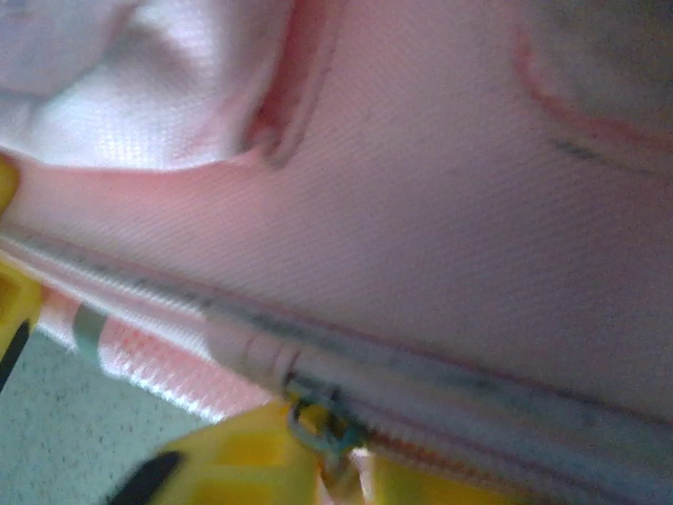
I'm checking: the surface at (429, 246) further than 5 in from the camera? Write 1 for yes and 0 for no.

0

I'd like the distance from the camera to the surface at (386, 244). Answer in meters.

approx. 0.086 m

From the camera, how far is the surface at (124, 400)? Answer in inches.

approx. 7.9 in

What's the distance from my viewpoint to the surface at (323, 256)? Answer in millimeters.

approx. 91 mm

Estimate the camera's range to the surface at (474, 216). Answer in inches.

approx. 3.2 in

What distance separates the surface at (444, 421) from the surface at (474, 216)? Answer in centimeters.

approx. 3.9 cm

